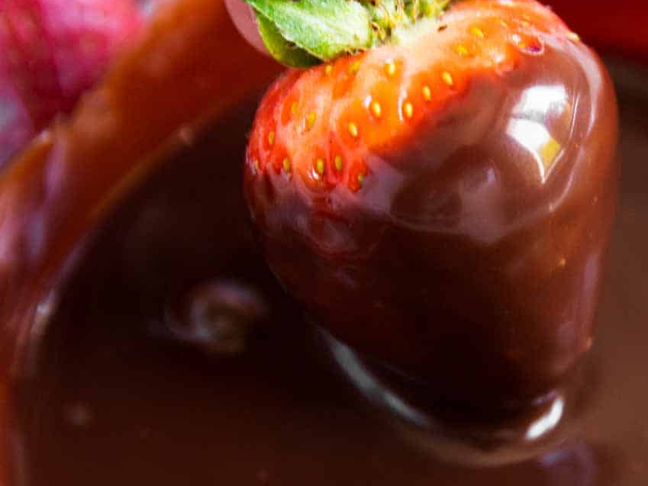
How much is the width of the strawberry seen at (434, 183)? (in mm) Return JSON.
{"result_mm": 35}

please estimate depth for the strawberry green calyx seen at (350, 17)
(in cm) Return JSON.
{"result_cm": 21.4}

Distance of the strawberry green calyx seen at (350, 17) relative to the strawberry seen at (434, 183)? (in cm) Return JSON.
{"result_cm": 1.7}

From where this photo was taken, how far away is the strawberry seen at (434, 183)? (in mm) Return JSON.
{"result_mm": 213}

